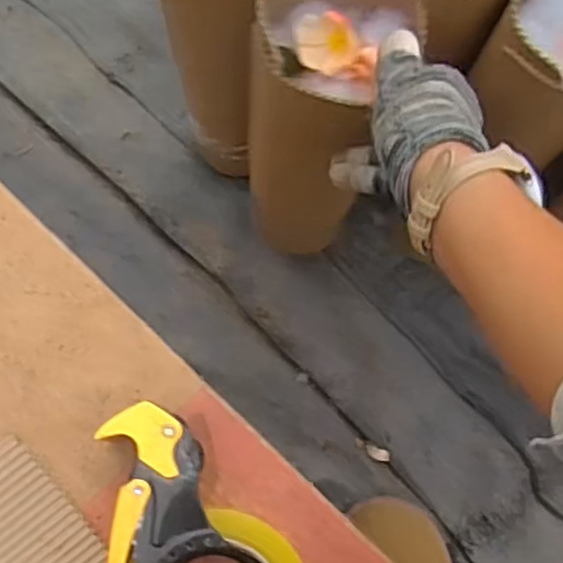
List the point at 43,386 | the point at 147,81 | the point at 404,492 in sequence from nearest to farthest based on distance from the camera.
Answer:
the point at 43,386 → the point at 404,492 → the point at 147,81

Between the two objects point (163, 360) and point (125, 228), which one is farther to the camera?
point (125, 228)

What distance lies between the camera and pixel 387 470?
676 millimetres

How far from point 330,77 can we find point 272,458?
245 mm

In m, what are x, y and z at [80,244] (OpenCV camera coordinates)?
(-0.201, -0.033, 0.710)

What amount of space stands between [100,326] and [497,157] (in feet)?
0.83

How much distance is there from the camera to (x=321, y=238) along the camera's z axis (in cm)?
72.1

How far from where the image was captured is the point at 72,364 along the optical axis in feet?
1.46

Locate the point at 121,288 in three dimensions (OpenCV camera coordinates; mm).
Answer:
(-160, 10, 706)

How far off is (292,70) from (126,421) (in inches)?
9.79

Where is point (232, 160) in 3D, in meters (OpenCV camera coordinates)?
(-0.048, -0.106, 0.686)

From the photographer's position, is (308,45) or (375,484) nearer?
(308,45)

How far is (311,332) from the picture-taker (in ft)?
2.33

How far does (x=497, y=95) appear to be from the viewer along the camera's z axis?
47.7 centimetres

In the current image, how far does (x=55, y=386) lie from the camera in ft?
1.44

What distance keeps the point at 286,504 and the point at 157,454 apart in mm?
104

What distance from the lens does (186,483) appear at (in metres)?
0.38

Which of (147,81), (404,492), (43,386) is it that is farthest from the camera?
(147,81)

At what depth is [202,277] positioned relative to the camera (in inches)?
27.78

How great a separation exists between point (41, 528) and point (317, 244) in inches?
15.84

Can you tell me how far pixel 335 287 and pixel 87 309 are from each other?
322 mm

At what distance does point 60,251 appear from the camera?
46.5cm
